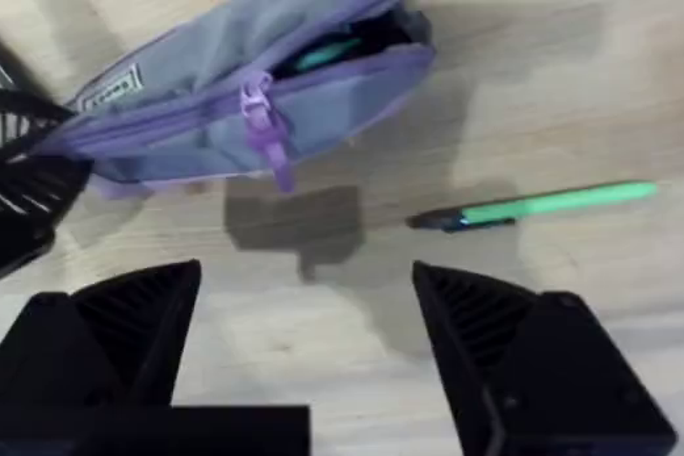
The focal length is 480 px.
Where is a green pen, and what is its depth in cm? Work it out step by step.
Location: (544, 204)
Opposite edges: (410, 226), (656, 188)
Size in the image = √((656 − 410)² + (226 − 188)²) = 249 px
Physical size ≈ 14.7 cm
Distance = focal length × physical size / size in the image = 480 × 14.7 / 249 = 28.3 cm
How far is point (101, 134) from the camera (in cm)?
22.1
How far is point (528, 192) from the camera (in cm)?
30.1
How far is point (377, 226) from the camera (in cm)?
31.8
